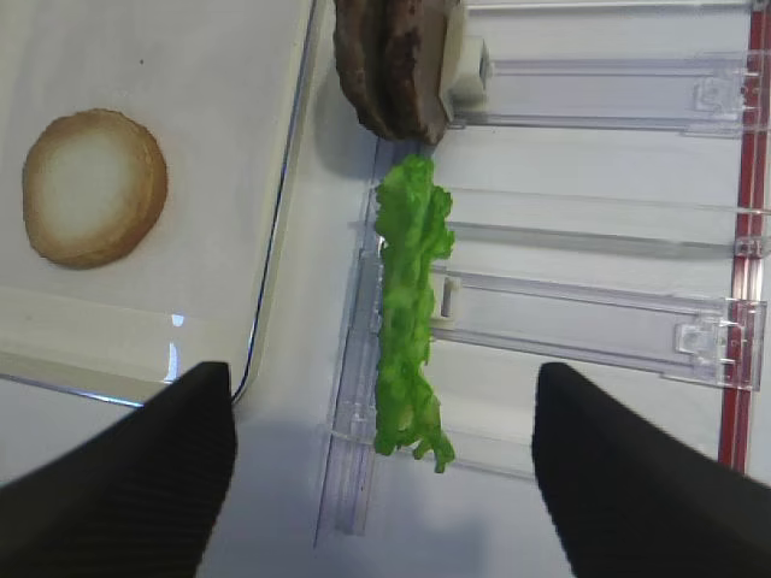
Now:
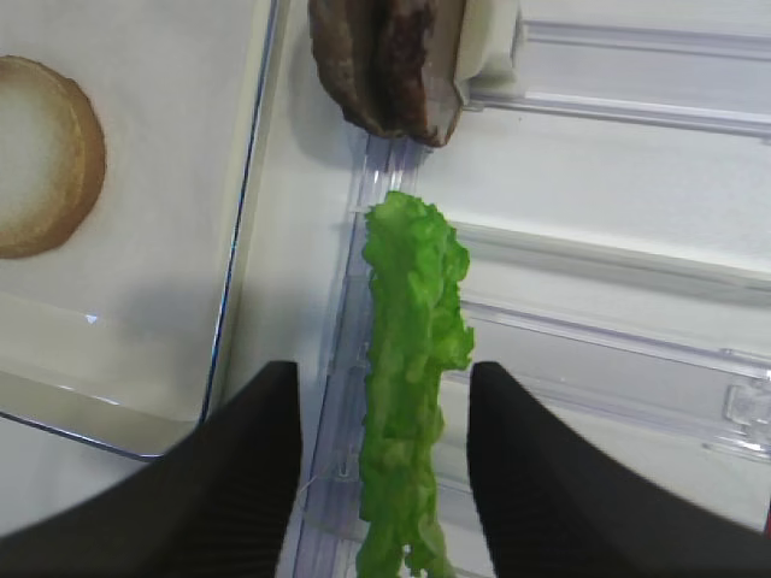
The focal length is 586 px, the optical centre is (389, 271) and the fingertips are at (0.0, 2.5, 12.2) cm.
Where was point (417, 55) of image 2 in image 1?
[409, 63]
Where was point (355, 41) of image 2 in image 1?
[366, 57]
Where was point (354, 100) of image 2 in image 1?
[365, 100]
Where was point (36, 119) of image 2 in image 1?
[115, 153]
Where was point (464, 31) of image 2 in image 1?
[444, 57]
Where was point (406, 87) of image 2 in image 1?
[402, 85]
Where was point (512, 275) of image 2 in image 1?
[495, 250]
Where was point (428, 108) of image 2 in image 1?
[419, 106]
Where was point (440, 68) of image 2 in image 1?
[428, 84]
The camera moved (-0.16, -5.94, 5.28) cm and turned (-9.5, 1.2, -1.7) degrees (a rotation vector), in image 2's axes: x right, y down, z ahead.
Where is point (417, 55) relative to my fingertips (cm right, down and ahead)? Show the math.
Same point in image 1: (409, 63)
Lens distortion: small
Corrected for the turn = (409, 63) rotated by (9.5, -1.2, 1.7) degrees = (406, -54)
Disparity in y = -54 − 55 = -109 px
Pixels from centre = -54 − 271 = -325 px
Depth = (focal length × move down − pixels from centre × move ahead) ÷ disparity = (586 × (-5.94) − (-325) × 5.28) ÷ (-109) = (-3480.84 − (-1716)) ÷ (-109) = -1764.84 ÷ (-109) = 16.2 cm
Right of the camera = (x − centre x) × depth ÷ focal length = (417 − 389) × 16.2 ÷ 586 = 0.8 cm
Down from the camera = (y − centre y) × depth ÷ focal length = (55 − 271) × 16.2 ÷ 586 = -6.0 cm
Offset = (right, down, depth) − fingertips = (0.8, -6.0, 16.2) − (0.0, 2.5, 12.2) = (0.8, -8.5, 4.0) cm
Would closing now pinch that exact spot? no
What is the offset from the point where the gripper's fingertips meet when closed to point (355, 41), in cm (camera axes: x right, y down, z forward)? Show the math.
Same point in image 1: (366, 57)
Lens distortion: small
Corrected for the turn = (366, 57) rotated by (9.5, -1.2, 1.7) degrees = (360, -62)
Disparity in y = -62 − 41 = -103 px
Pixels from centre = -62 − 271 = -333 px
Depth = (focal length × move down − pixels from centre × move ahead) ÷ disparity = (586 × (-5.94) − (-333) × 5.28) ÷ (-103) = (-3480.84 − (-1758.24)) ÷ (-103) = -1722.6 ÷ (-103) = 16.7 cm
Right of the camera = (x − centre x) × depth ÷ focal length = (355 − 389) × 16.7 ÷ 586 = -1.0 cm
Down from the camera = (y − centre y) × depth ÷ focal length = (41 − 271) × 16.7 ÷ 586 = -6.6 cm
Offset = (right, down, depth) − fingertips = (-1.0, -6.6, 16.7) − (0.0, 2.5, 12.2) = (-1.0, -9.1, 4.5) cm
Would closing now pinch that exact spot? no
